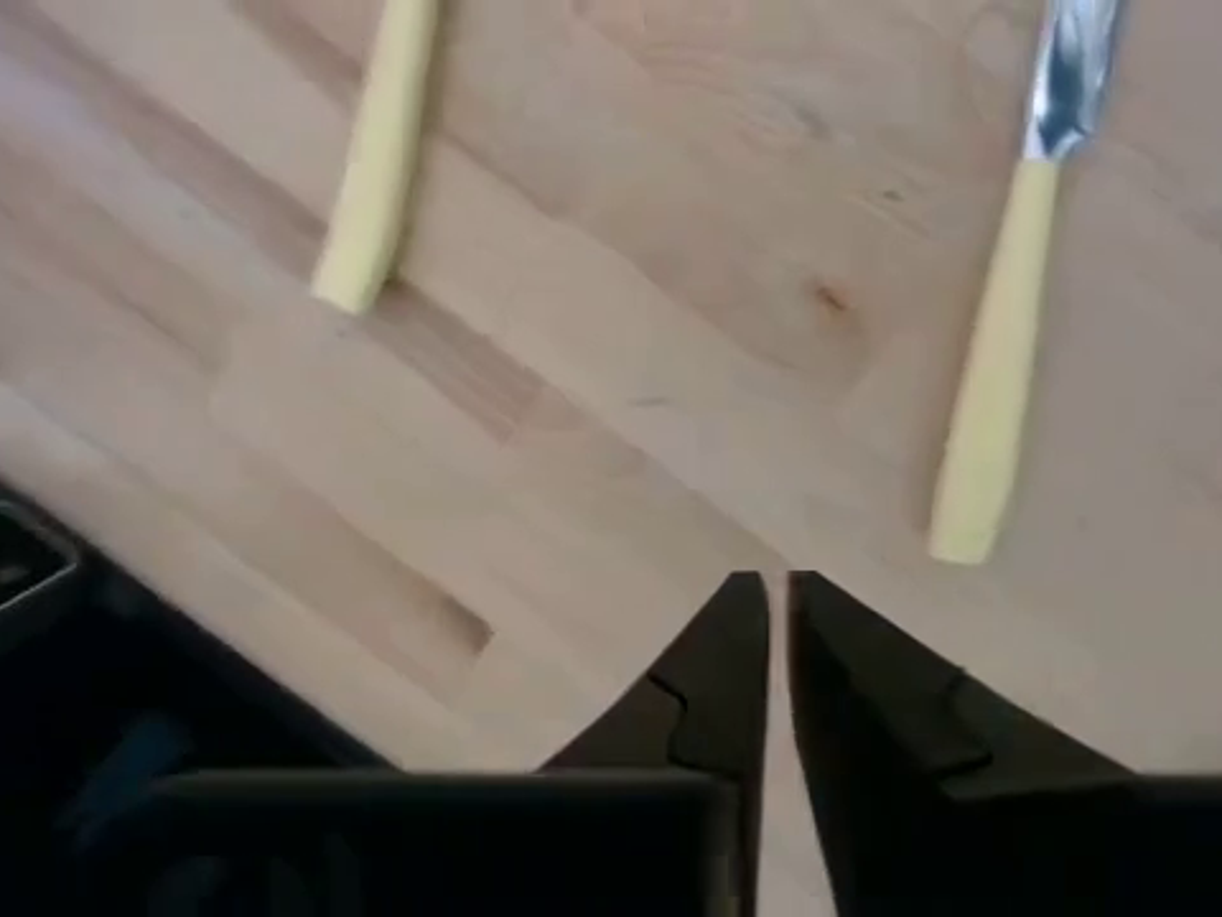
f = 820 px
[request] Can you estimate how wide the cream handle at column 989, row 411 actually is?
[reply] 1.8 cm
